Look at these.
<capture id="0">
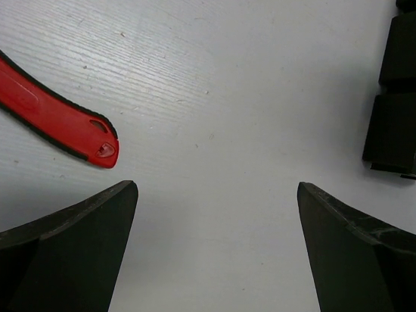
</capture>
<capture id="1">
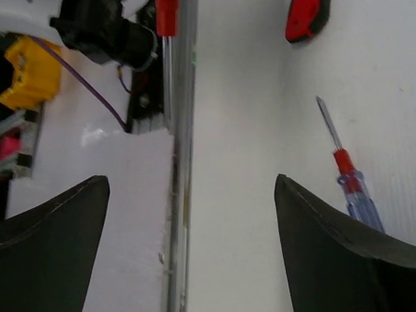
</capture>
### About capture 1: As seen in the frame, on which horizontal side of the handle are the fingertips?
left

